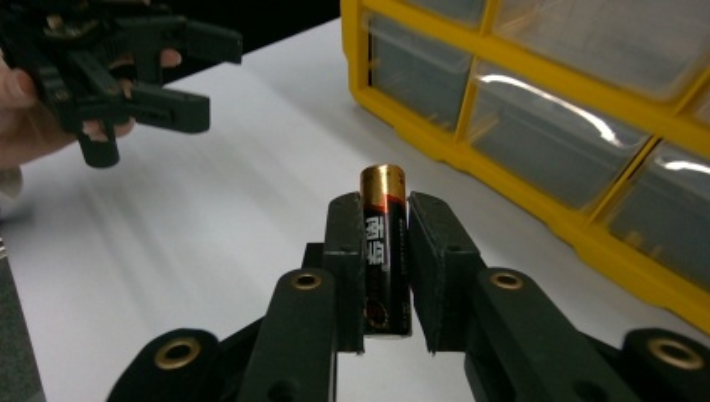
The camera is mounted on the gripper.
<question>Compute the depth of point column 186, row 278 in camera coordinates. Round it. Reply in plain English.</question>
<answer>Point column 186, row 278 sits 27 cm from the camera.</answer>
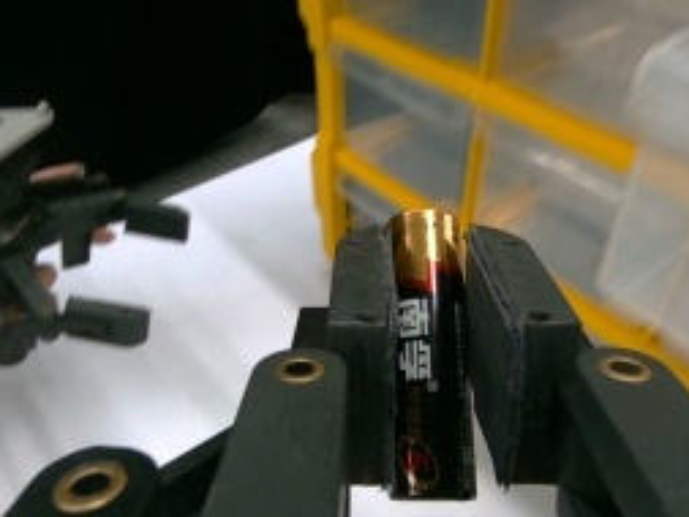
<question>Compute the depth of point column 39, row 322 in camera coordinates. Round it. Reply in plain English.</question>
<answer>Point column 39, row 322 sits 30 cm from the camera.</answer>
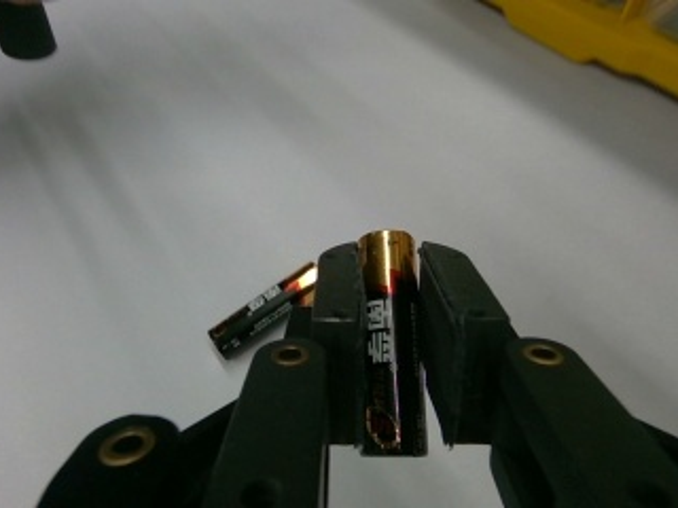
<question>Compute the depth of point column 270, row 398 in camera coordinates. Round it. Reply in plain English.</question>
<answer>Point column 270, row 398 sits 6 cm from the camera.</answer>
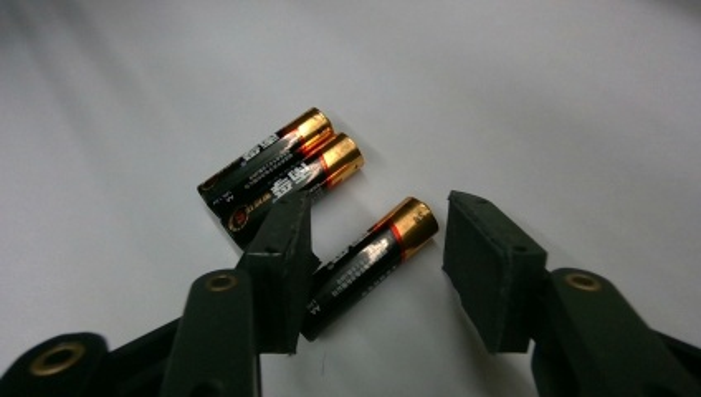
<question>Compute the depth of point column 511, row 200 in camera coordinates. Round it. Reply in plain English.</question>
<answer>Point column 511, row 200 sits 12 cm from the camera.</answer>
